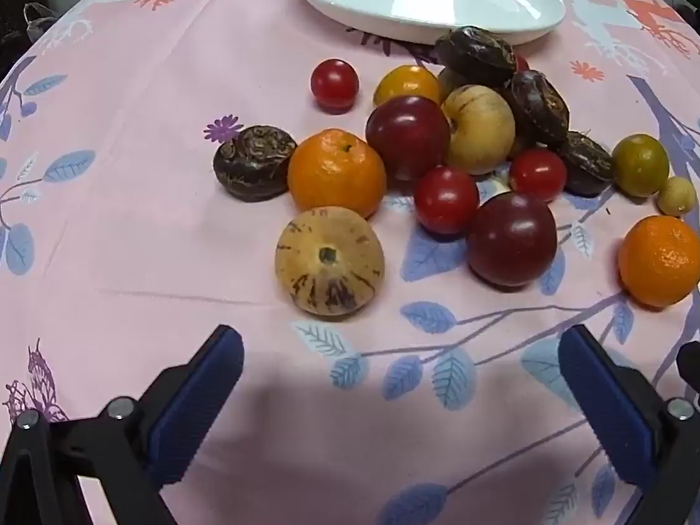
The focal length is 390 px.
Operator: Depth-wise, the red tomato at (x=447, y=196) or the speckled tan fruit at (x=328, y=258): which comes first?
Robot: the speckled tan fruit
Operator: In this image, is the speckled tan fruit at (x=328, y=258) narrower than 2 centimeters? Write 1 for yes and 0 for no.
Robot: 0
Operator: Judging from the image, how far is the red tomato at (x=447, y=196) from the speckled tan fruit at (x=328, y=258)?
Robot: around 0.060 meters
